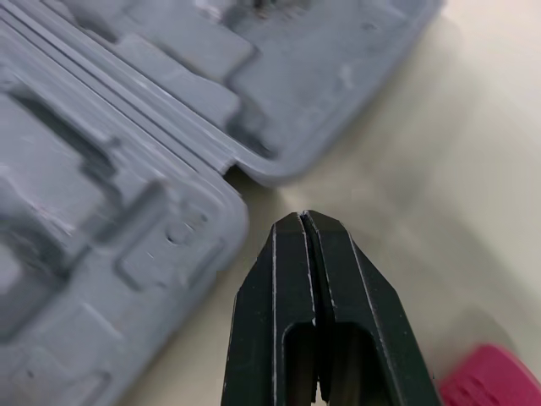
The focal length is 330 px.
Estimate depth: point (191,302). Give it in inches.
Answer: Approximately 3.7 in.
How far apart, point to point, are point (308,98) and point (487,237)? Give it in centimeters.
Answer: Best guess: 8.6 cm.
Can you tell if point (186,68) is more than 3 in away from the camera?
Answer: yes
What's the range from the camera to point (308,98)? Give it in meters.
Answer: I'd say 0.126 m.
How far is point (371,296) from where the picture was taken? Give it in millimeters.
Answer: 61 mm.
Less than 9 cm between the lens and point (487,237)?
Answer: no
